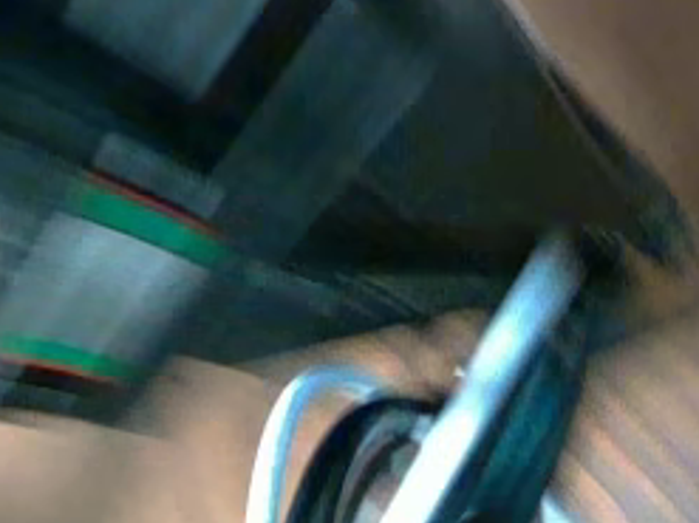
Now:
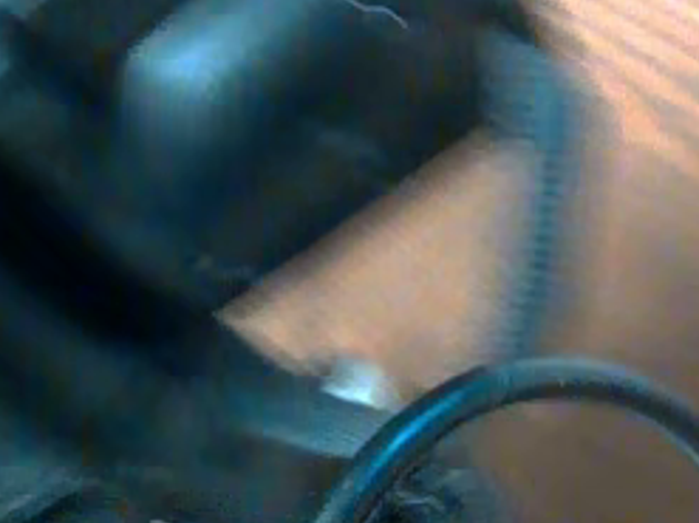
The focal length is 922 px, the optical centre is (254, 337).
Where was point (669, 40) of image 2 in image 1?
out of view
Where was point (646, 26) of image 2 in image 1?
out of view
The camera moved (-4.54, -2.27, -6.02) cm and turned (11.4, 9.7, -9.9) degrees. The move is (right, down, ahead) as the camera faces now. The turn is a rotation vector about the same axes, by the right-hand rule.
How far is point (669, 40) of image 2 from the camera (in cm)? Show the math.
In image 1: out of view, so can't triangulate
Estimated depth ≈ 35.8 cm
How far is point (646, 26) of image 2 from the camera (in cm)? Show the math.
In image 1: out of view, so can't triangulate
Estimated depth ≈ 36.8 cm
